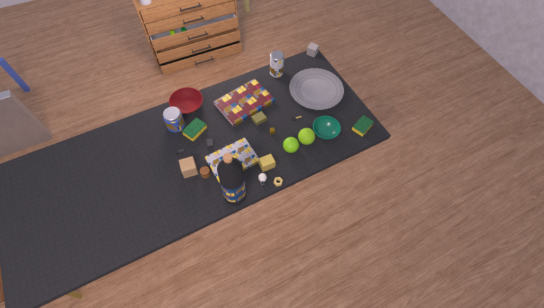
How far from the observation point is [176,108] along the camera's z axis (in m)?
1.430

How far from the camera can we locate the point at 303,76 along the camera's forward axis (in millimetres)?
1652

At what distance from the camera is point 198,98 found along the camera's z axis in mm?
1562

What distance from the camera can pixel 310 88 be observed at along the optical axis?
1.621 m

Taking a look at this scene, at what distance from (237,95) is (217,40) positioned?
50.83 inches

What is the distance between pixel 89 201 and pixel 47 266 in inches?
10.30

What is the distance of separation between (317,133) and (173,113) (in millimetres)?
632

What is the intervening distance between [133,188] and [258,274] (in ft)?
3.112

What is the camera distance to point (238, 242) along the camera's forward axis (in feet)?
6.660

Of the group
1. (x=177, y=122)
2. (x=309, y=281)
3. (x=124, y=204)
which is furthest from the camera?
(x=309, y=281)

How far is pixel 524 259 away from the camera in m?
2.012

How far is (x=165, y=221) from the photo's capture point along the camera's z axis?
127.2 centimetres

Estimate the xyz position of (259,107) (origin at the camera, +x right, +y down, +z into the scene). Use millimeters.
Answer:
(-58, -215, 1536)

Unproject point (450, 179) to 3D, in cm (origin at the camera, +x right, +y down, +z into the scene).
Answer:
(122.2, 17.8, 227.6)

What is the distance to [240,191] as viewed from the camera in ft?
4.013

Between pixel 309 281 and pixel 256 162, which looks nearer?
pixel 256 162

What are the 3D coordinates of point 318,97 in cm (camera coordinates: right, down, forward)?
(22.3, -26.9, 159.3)

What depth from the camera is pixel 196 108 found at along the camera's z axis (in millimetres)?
1501

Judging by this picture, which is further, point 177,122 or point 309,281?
point 309,281

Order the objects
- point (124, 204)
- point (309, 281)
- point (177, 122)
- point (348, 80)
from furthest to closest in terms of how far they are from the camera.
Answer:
point (348, 80) → point (309, 281) → point (177, 122) → point (124, 204)

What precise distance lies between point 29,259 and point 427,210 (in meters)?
2.114

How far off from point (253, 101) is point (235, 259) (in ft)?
3.209

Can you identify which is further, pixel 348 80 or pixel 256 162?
pixel 348 80
